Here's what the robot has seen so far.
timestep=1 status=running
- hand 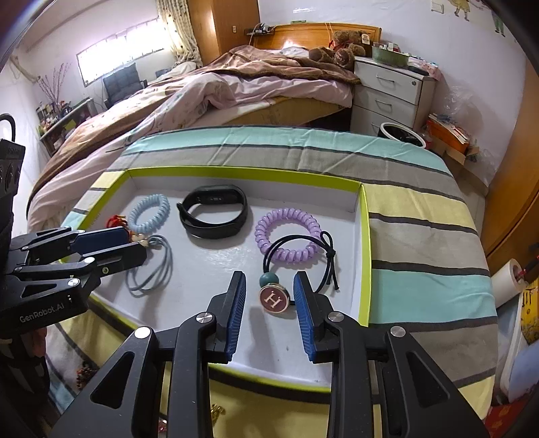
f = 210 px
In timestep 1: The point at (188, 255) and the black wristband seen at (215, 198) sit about 6.0 centimeters from each other.
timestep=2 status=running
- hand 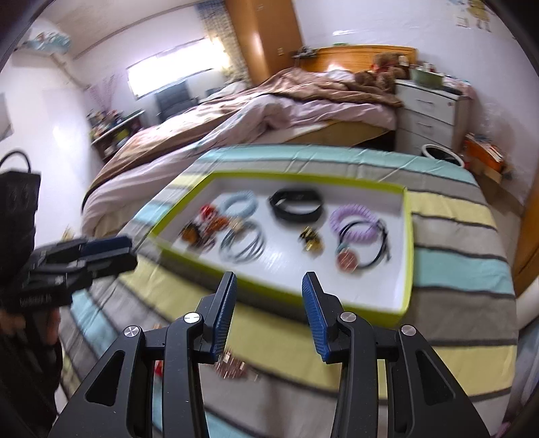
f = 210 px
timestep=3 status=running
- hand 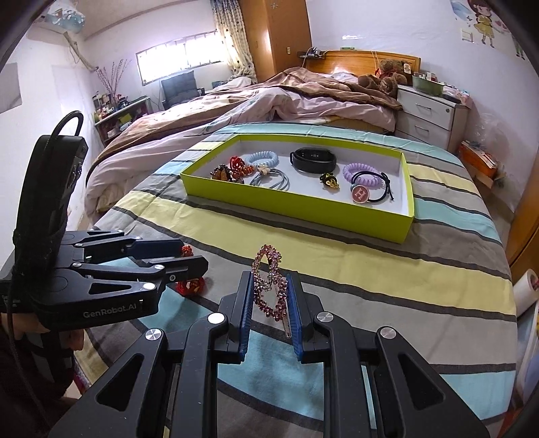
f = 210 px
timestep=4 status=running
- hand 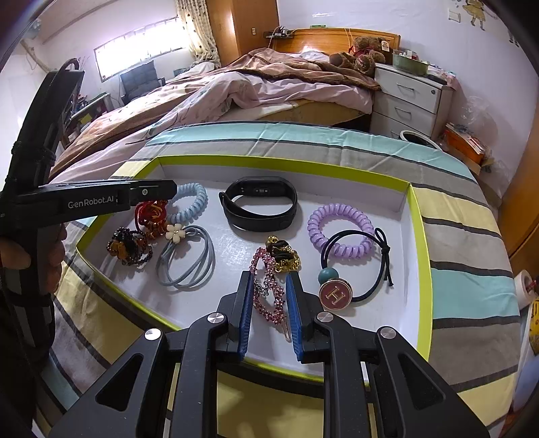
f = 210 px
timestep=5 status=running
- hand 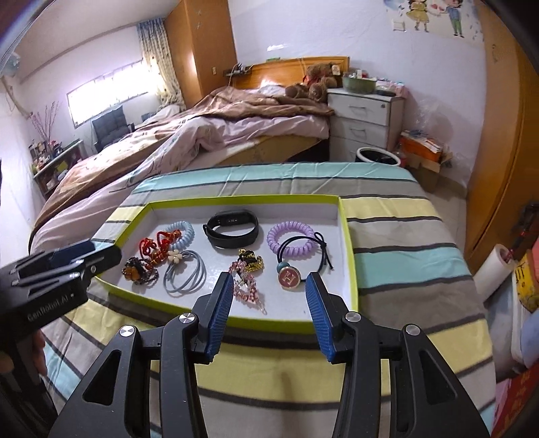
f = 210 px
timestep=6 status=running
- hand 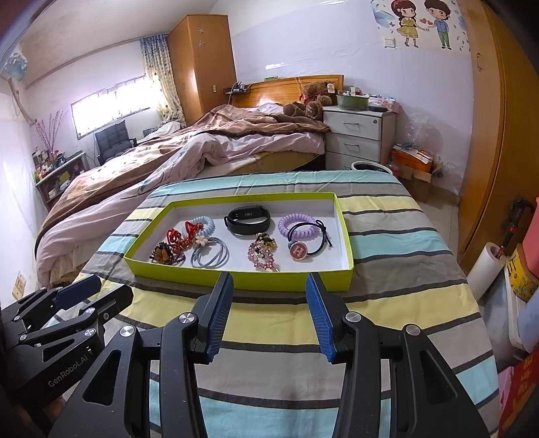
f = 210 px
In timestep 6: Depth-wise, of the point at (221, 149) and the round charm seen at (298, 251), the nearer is the round charm seen at (298, 251).
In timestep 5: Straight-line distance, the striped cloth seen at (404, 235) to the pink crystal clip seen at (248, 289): 19.4 centimeters.
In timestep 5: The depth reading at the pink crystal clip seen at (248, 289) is 18.9 centimeters.
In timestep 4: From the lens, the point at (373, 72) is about 80.4 centimeters away.
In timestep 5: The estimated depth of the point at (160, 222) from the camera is 29.5 centimeters.
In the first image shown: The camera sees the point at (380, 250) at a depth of 15.4 centimeters.
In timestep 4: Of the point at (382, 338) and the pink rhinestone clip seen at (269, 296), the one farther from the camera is the pink rhinestone clip seen at (269, 296).
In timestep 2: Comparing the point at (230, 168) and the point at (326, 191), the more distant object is the point at (230, 168).
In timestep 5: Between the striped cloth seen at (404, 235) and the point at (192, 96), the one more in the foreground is the striped cloth seen at (404, 235).
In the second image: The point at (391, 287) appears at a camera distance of 15.3 centimeters.
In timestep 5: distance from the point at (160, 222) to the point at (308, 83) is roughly 145.2 centimeters
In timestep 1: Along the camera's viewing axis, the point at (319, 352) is 6.6 centimeters out.
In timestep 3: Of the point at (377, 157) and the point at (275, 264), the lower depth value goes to the point at (275, 264).
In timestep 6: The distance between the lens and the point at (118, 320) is 18.4 centimeters.
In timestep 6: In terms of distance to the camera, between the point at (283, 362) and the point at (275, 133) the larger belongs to the point at (275, 133).
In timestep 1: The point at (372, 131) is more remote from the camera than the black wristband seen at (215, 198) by 81.7 centimeters.
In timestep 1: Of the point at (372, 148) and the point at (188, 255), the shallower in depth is the point at (188, 255).
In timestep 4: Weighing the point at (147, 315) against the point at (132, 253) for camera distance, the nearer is the point at (147, 315).
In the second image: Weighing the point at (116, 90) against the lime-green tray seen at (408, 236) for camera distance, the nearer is the lime-green tray seen at (408, 236).
